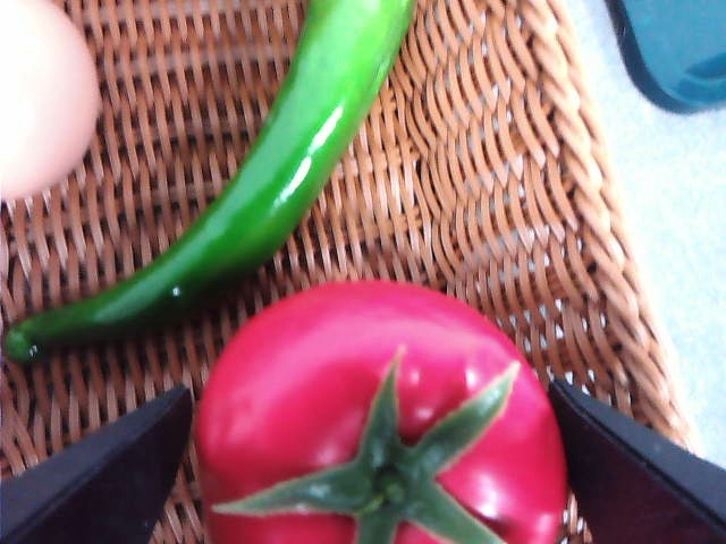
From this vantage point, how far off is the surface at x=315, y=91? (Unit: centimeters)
14.7 centimeters.
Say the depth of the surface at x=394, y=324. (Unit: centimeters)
10.2 centimeters.
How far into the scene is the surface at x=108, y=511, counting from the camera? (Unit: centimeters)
9.1 centimeters.
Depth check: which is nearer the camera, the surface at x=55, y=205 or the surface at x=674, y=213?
The surface at x=55, y=205.
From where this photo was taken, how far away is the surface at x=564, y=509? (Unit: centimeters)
10.5 centimeters.
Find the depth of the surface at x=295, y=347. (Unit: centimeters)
9.9 centimeters.
